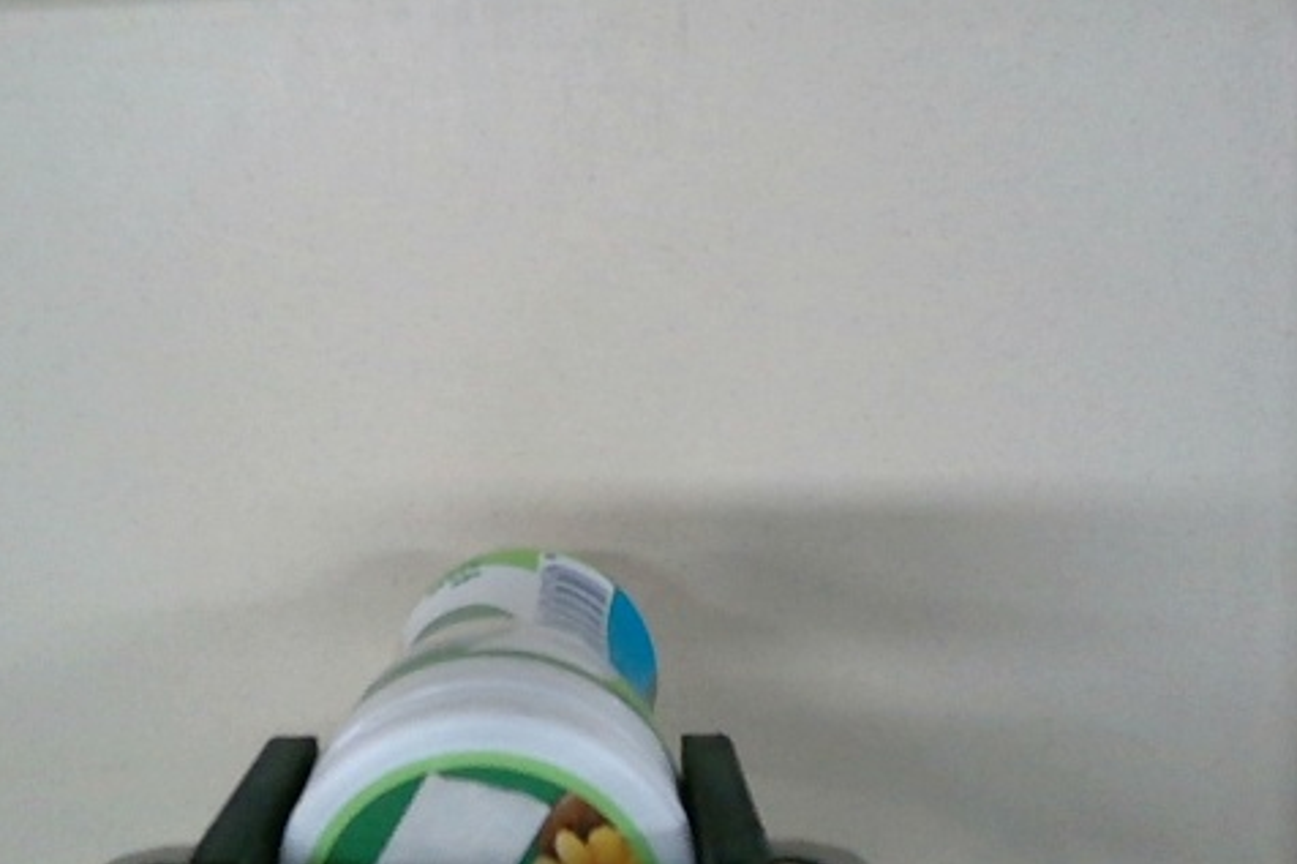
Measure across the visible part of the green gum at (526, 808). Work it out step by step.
Actual span ≈ 4.8 cm
Edges: (292, 808), (682, 808)
Span in the image = 682 − 292 = 390 px
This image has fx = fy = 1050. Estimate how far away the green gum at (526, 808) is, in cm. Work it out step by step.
Distance from the camera = focal length × actual span ÷ span in the image = 1050 × 4.8 ÷ 390 = 12.9 cm
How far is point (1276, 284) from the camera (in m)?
0.23
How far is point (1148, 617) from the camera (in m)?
0.24
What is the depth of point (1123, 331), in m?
0.23
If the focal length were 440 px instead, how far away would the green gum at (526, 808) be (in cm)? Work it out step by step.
Distance from the camera = focal length × actual span ÷ span in the image = 440 × 4.8 ÷ 390 = 5.4 cm
